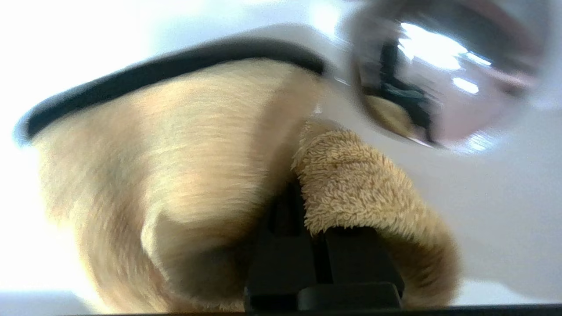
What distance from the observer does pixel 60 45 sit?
0.114 metres

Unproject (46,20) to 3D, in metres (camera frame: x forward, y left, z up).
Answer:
(0.111, 0.093, 0.055)

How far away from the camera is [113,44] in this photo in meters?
0.114

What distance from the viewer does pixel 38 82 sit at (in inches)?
4.62

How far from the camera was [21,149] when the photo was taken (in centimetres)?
12.4

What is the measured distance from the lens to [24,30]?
0.112m

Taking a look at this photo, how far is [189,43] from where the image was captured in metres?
0.115

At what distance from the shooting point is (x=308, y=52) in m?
0.118

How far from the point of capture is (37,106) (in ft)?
0.391

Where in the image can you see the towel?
(351, 184)
